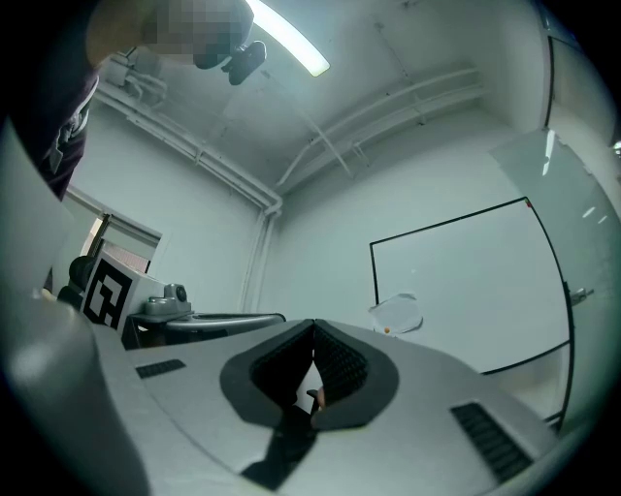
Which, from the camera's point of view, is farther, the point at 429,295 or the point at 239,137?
the point at 239,137

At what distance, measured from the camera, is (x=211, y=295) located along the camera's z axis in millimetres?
1474

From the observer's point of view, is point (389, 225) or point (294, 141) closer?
point (389, 225)

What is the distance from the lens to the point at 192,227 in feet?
4.92

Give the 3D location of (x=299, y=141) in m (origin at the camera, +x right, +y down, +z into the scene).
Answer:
(-0.218, -1.715, 2.051)

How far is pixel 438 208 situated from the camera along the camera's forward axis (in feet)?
3.44

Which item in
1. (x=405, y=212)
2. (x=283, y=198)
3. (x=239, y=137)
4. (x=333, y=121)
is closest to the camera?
(x=405, y=212)

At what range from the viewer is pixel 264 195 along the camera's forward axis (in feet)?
7.15

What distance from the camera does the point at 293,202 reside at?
2818 millimetres

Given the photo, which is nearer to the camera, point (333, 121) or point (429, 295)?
point (429, 295)

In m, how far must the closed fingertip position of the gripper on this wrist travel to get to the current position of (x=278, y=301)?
1.98

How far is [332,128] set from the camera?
1.69 m

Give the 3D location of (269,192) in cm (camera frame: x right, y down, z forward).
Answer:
(-64.6, -82.7, 204.0)

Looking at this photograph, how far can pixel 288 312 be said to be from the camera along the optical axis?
1.72 metres

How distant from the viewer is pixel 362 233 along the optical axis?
150.0 cm

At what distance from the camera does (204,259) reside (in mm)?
1534

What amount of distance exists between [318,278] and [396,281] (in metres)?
0.94

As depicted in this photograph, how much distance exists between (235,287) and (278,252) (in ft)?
3.00

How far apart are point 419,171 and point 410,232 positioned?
0.99 metres

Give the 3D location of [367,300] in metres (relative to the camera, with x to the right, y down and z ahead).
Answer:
(0.472, 0.461, 1.187)

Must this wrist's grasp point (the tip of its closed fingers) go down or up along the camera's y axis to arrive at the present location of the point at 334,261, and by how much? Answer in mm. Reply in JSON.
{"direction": "down", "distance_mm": 93}

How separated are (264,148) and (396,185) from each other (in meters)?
2.15

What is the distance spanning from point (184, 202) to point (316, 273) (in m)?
1.90

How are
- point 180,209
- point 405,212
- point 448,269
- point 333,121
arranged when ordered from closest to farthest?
point 448,269
point 405,212
point 180,209
point 333,121

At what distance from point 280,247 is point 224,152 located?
74.94 inches

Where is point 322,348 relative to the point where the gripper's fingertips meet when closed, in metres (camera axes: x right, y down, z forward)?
(0.014, 0.016, -0.018)

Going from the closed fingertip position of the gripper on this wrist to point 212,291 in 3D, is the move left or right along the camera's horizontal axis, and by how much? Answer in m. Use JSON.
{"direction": "left", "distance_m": 1.184}
